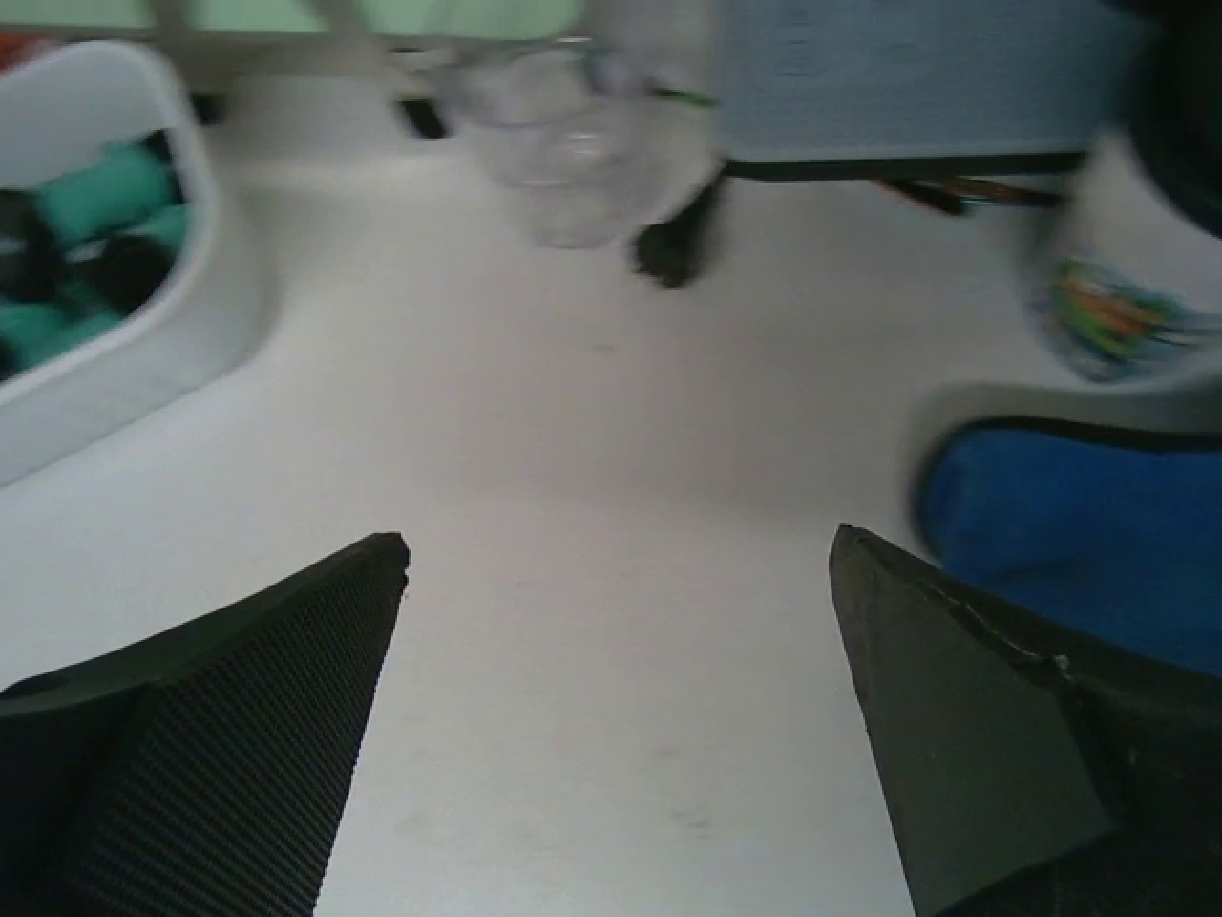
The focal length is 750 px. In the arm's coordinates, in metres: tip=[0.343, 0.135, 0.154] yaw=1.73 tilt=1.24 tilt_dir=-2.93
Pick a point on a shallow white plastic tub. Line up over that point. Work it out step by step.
Shallow white plastic tub: at (83, 96)
Where the gripper would land: (662, 645)
Gap right in the picture ~ -0.257 m
Gap up in the picture ~ 0.244 m
Picture right, in the arm's axes = (cos(yaw), sin(yaw)) = (cos(1.73), sin(1.73)) = (-0.159, 0.987)
Picture up, in the arm's axes = (-sin(yaw), cos(yaw)) = (-0.987, -0.159)
Move = gap right * picture right + gap up * picture up = -0.257 * (-0.159, 0.987) + 0.244 * (-0.987, -0.159) = (-0.200, -0.292) m
Goal = tip + move = (0.343, 0.135) + (-0.200, -0.292) = (0.143, -0.157) m
Distance to move = sqrt((-0.200)**2 + (-0.292)**2) = 0.354 m
Lined up before the move (within 0.02 m)? 0.354 >= 0.02, so no
